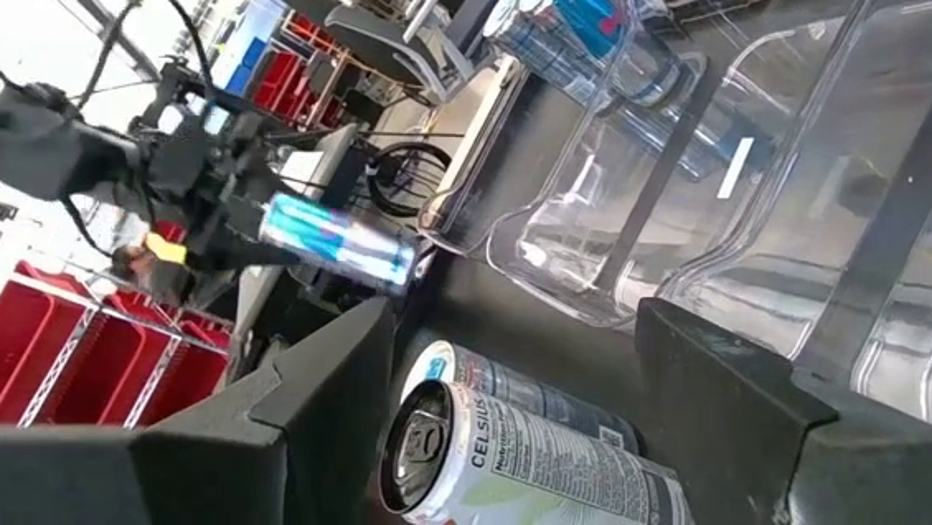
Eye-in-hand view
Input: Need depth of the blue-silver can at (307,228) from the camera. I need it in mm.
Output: About 476 mm from the camera.
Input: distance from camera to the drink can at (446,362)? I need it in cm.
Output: 27.5 cm from the camera.
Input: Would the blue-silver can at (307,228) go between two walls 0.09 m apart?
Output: yes
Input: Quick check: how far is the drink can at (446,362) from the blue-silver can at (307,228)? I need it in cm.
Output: It's about 24.9 cm.
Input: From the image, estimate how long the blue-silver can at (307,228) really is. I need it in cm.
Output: I'd put the blue-silver can at (307,228) at 14.2 cm.
